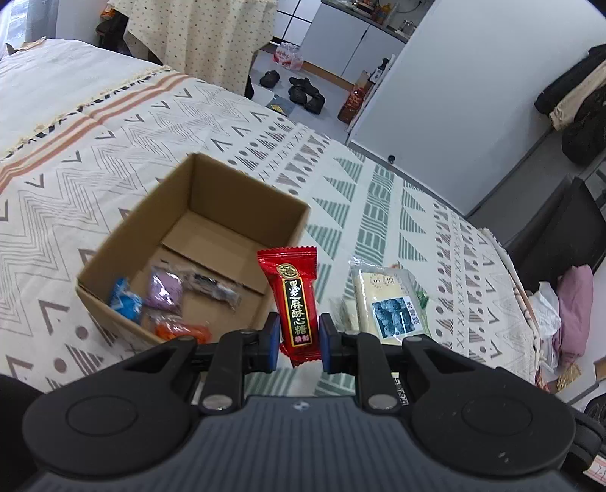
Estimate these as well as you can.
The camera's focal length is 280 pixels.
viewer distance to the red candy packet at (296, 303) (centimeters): 15
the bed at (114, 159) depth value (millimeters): 360
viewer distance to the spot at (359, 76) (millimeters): 2178
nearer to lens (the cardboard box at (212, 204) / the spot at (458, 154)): cardboard box at (212, 204)
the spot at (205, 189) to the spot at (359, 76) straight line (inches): 98
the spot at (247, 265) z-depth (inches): 13
